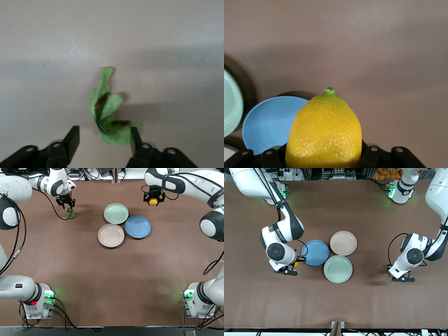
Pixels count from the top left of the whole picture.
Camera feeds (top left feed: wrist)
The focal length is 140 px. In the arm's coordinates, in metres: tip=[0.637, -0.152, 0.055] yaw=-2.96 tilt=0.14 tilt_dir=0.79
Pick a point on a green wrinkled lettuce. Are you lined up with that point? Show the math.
Green wrinkled lettuce: at (106, 111)
Going straight down, the gripper lands at: (109, 122)
Error right in the image: about -0.001 m
Error up in the image: about 0.020 m
Image right, in the arm's axes = (cos(yaw), sin(yaw)) = (cos(-2.96), sin(-2.96)) = (-0.984, -0.181)
Image up, in the arm's axes = (-sin(yaw), cos(yaw)) = (0.181, -0.984)
Move = error right * image right + error up * image up = -0.001 * (-0.984, -0.181) + 0.020 * (0.181, -0.984) = (0.005, -0.019) m
Goal = tip + move = (0.637, -0.152) + (0.005, -0.019) = (0.642, -0.171) m
Length of the move = sqrt(0.005^2 + (-0.019)^2) = 0.01965 m
Lined up (within 0.02 m)? 0.01965 < 0.02, so yes
